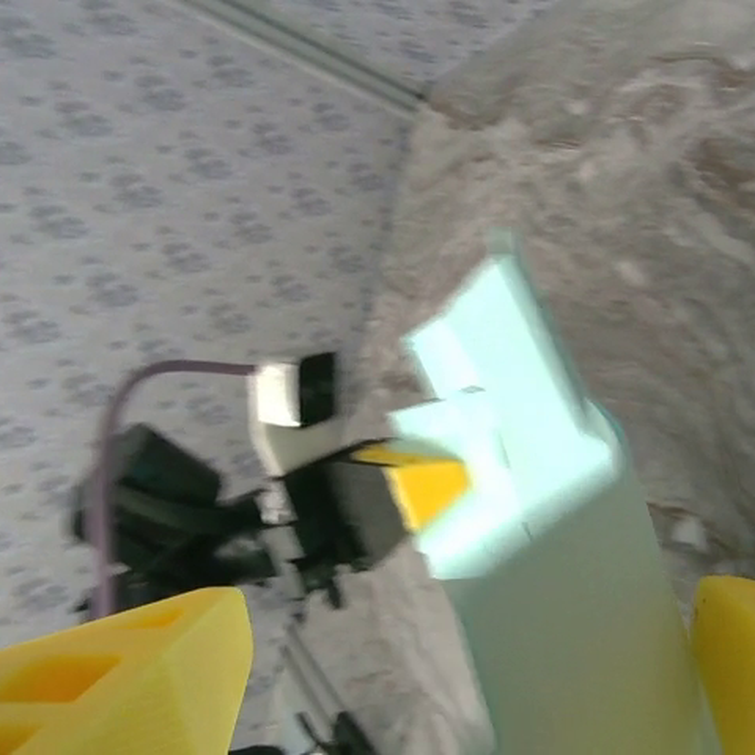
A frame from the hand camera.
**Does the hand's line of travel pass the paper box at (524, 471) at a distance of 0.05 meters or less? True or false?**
false

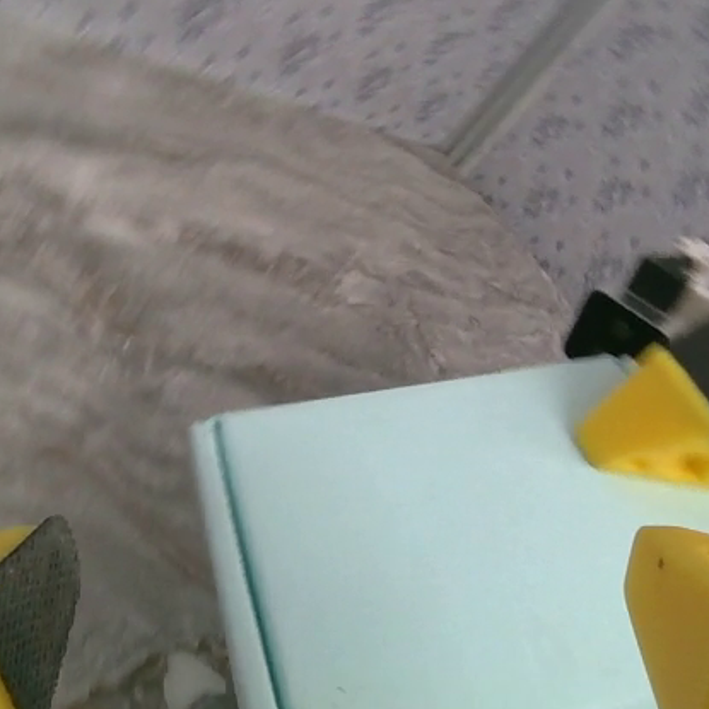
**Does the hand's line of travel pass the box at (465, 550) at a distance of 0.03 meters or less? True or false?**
false

